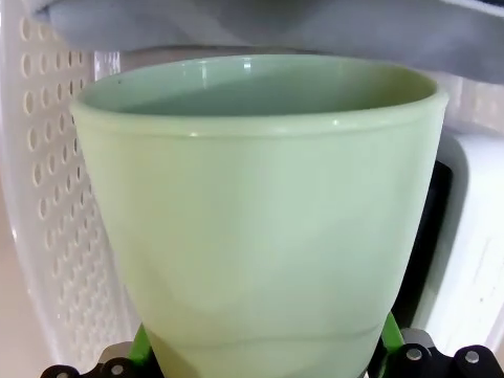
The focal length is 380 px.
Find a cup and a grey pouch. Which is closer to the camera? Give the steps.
Cup: pixel (257, 238), depth: about 6.3 cm
Grey pouch: pixel (268, 7), depth: about 10.9 cm
Depths: 6.3 < 10.9
Answer: cup
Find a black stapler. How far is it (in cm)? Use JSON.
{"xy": [430, 246], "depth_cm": 14.8}
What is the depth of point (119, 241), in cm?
7.7
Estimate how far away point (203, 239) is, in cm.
6.4
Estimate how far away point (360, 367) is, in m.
0.098
